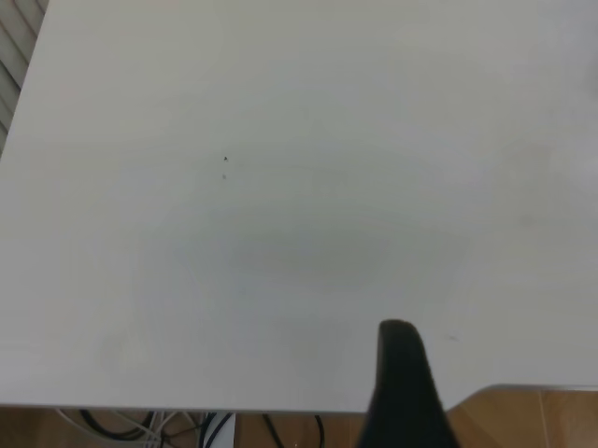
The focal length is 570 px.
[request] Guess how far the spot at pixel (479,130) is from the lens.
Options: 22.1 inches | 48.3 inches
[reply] 22.1 inches
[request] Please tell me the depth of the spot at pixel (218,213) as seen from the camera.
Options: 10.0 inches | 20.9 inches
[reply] 20.9 inches
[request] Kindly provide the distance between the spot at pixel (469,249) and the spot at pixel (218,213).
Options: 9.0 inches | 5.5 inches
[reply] 9.0 inches
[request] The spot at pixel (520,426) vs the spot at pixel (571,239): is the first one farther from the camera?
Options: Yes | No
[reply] Yes
